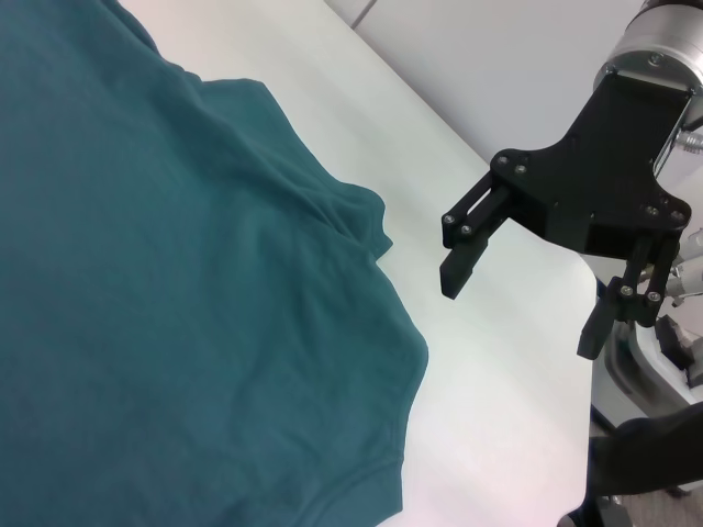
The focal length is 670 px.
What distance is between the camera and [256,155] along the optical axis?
0.429 m

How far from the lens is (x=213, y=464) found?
0.294 m

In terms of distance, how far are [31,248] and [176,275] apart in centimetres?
7.1

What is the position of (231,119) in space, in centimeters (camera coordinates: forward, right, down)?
(45.9, -7.7, -10.2)

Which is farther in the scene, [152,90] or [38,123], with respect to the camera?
[152,90]

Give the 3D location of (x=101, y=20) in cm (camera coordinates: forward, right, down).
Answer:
(44.4, -15.9, -16.3)

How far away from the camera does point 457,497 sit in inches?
14.91

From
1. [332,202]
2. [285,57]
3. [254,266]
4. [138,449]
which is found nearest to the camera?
[138,449]

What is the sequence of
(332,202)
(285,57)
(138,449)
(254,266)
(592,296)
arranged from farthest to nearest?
(592,296) > (285,57) > (332,202) > (254,266) > (138,449)

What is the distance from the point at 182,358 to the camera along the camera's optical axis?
1.049 feet

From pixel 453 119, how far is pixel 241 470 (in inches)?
22.53

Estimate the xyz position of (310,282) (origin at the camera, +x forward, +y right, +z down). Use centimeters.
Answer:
(40.7, -2.0, 0.9)

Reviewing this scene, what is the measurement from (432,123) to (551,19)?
0.157m

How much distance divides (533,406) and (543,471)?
5.6cm

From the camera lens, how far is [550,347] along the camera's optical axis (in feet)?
1.881

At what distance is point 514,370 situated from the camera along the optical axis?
20.07 inches

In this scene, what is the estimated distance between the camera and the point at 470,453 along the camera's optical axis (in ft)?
1.350

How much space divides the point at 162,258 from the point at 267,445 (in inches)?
4.40

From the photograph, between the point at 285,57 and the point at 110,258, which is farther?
the point at 285,57

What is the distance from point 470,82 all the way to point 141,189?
48.3 centimetres

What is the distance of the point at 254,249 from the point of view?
399mm

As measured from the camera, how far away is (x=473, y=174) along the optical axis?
2.379 ft
